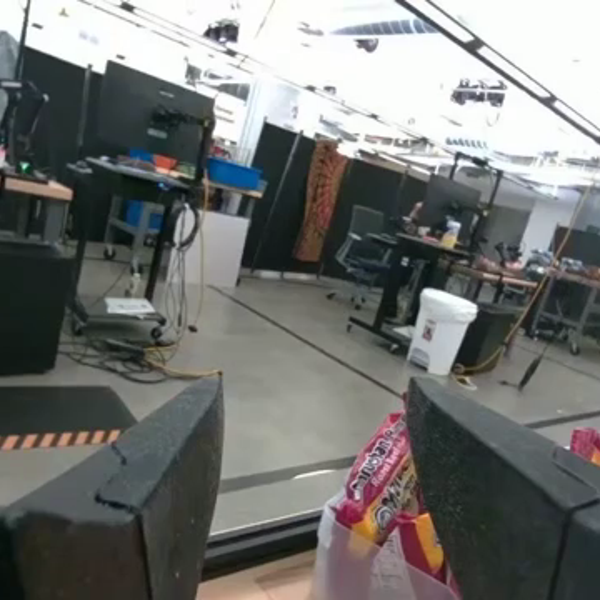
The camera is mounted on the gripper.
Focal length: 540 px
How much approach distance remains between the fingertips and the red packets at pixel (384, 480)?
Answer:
8.0 in.
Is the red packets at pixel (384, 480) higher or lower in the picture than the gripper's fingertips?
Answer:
Lower.
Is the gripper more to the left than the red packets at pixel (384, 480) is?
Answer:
Yes.
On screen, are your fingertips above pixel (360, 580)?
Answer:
Yes.
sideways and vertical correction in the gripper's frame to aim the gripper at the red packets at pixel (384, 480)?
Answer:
Right 2.6 in, then down 7.0 in.
